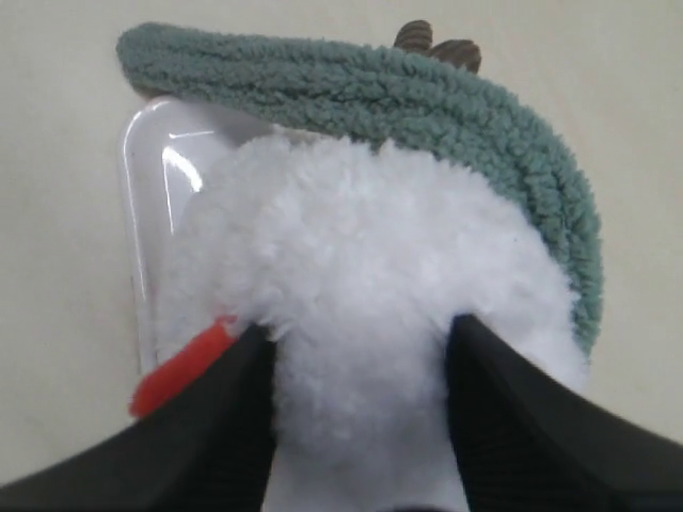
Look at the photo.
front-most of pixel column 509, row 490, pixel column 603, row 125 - pixel column 509, row 490
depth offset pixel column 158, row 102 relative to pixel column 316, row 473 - 15.9 centimetres
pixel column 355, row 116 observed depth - 16.1 centimetres
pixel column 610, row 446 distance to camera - 6.4 centimetres
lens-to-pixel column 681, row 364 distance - 31.6 centimetres
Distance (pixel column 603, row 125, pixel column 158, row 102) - 26.0 centimetres
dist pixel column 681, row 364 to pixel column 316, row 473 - 29.2 centimetres
